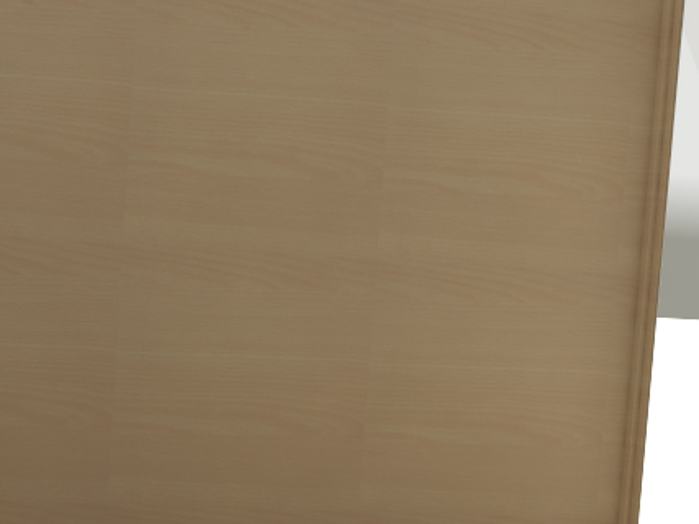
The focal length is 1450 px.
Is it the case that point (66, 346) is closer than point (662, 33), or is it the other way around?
point (66, 346)

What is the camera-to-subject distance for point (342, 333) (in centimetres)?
569

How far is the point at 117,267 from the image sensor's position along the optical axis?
17.9ft

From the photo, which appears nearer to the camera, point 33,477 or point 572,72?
point 33,477

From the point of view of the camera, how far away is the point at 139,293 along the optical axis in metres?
5.48

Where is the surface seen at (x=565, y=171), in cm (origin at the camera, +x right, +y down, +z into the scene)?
(85, -36, 590)

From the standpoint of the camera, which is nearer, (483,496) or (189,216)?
(189,216)

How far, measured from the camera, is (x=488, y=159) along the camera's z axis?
229 inches

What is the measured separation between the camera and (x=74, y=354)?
17.8ft

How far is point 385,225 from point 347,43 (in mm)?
715

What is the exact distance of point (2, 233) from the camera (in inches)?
210

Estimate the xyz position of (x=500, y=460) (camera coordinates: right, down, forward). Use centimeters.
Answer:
(60, 80, 588)

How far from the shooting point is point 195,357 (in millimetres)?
5542

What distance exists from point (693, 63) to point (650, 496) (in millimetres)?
1695

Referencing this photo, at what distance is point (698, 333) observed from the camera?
219 inches

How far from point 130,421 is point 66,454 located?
0.89 feet

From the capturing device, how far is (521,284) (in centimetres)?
587

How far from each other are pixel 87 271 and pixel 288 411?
960 millimetres

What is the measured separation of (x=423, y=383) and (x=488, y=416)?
31 cm

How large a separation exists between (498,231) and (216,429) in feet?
4.47

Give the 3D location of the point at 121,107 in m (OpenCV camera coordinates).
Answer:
(-0.85, -0.58, 5.43)
